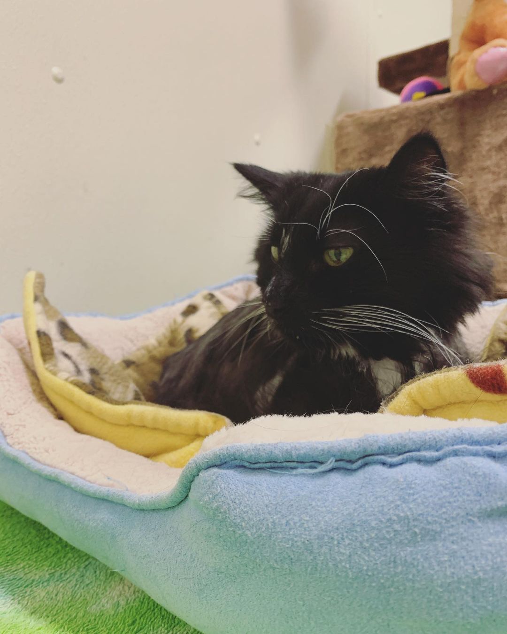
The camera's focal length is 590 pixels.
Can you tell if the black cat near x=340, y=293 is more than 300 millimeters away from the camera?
Yes.
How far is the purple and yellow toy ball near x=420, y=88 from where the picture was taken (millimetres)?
Roughly 773 millimeters.
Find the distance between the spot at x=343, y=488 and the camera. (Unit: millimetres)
Roughly 251 millimeters.
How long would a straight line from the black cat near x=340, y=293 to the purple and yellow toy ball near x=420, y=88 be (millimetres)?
Roughly 505 millimeters.
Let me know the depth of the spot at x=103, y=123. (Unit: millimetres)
Roughly 610 millimeters.
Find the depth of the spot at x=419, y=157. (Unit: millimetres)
Roughly 372 millimeters.
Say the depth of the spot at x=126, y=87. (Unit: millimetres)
Roughly 623 millimeters.
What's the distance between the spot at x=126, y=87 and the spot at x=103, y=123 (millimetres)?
Roughly 48 millimeters.
